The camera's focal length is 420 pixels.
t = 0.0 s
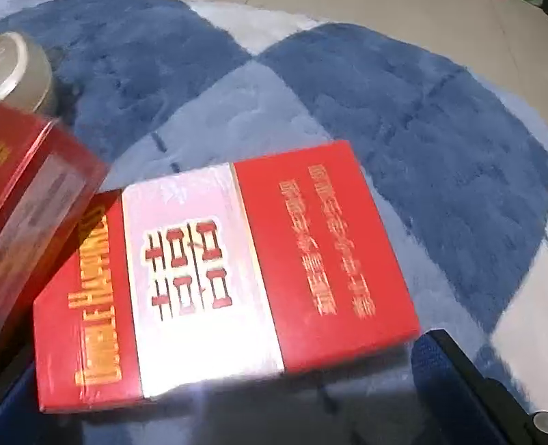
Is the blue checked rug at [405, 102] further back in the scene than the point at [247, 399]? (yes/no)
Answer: Yes.
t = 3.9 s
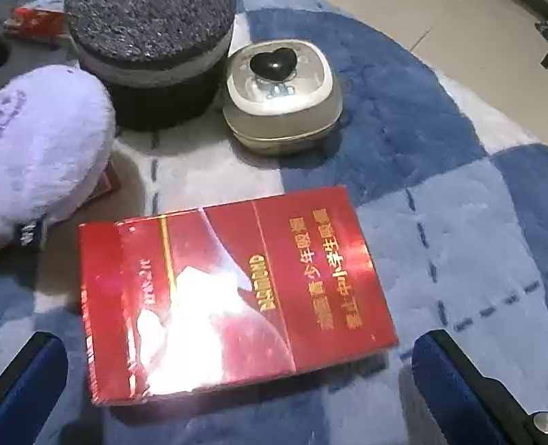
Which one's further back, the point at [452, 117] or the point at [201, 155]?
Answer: The point at [452, 117].
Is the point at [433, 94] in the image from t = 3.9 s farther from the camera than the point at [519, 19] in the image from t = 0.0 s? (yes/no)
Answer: No.
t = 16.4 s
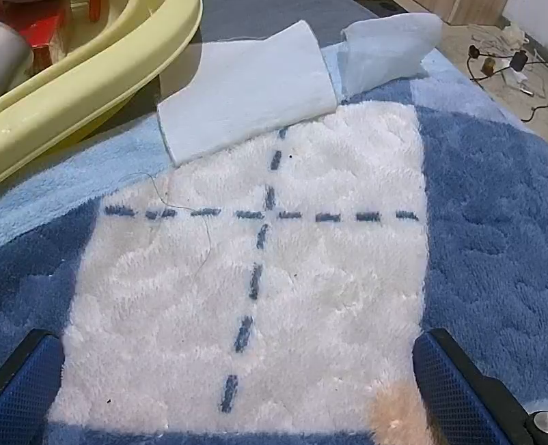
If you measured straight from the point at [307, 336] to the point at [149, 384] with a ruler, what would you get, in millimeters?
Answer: 41 mm.
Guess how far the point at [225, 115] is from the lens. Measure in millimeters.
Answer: 148 mm.
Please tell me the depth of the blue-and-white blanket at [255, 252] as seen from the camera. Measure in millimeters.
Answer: 120 mm.
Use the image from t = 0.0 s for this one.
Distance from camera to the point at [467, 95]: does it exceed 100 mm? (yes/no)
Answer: Yes.
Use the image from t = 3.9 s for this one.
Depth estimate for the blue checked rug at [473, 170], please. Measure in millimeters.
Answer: 170 mm.
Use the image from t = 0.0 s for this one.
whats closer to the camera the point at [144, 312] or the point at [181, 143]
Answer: The point at [144, 312].
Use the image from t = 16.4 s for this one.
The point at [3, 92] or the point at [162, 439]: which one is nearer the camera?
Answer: The point at [162, 439].
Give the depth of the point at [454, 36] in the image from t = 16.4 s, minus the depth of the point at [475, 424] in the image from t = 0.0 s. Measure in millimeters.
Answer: 1288 mm.
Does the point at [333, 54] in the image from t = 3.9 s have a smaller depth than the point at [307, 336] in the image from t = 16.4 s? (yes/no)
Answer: No.
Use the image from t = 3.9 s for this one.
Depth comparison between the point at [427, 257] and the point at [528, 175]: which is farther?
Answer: The point at [528, 175].
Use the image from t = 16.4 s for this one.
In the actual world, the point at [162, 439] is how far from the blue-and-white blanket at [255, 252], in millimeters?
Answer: 57 mm.
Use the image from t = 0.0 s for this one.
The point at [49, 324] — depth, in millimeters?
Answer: 88 mm.
